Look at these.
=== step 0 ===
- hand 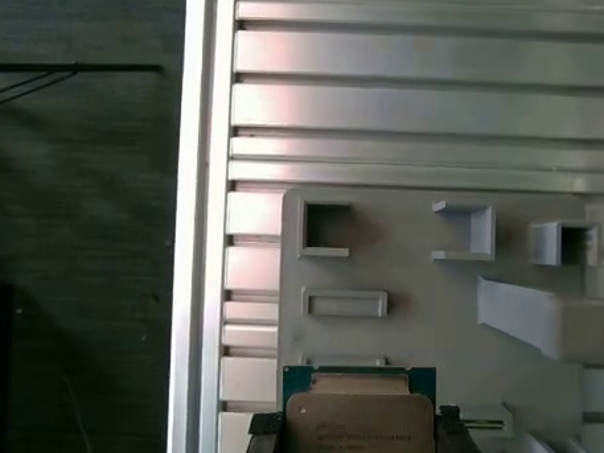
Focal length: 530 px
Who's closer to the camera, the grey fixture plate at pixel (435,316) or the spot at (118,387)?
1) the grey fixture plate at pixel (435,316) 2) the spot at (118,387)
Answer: 1
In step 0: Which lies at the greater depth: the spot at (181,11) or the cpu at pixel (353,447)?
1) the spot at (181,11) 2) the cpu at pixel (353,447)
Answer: 1
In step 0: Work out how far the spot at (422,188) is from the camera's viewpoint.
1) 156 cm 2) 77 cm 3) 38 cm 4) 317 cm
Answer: 3
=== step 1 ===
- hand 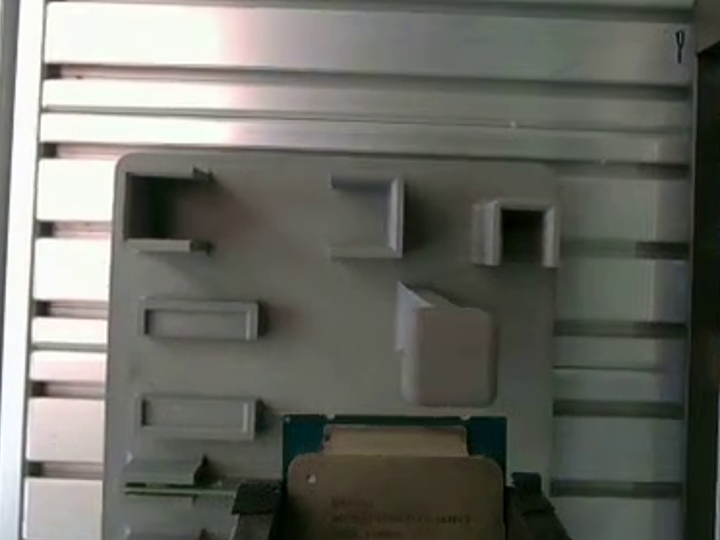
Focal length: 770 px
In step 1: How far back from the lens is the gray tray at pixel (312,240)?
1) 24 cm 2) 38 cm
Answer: 2
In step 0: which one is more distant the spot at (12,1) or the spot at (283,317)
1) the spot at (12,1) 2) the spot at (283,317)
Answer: 1
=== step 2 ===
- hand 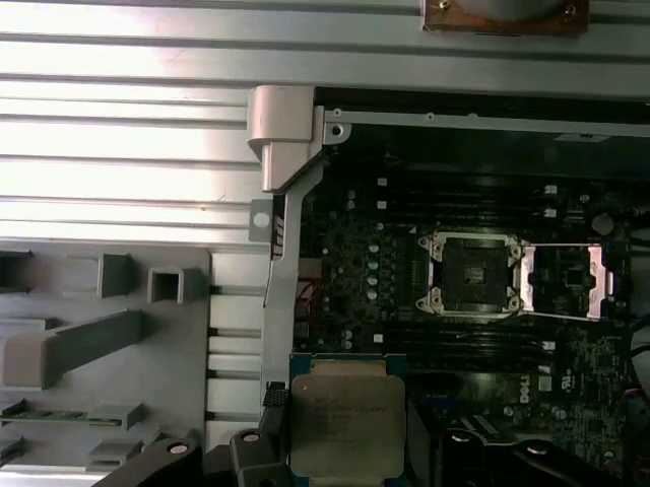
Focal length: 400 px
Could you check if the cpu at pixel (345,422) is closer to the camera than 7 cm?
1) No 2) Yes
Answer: 1
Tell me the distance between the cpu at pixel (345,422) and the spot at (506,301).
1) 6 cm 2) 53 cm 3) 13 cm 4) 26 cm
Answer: 4
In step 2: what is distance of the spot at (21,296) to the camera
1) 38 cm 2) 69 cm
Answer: 1
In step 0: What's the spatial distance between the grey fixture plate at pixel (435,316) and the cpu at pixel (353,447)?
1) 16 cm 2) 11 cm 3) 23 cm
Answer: 3
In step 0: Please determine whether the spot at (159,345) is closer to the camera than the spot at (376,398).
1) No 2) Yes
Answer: 1
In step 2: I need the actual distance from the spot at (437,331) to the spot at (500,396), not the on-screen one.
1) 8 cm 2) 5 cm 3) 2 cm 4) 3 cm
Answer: 1
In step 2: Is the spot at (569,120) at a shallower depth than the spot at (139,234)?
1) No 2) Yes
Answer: 2
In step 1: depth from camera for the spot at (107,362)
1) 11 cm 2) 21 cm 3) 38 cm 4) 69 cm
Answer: 3
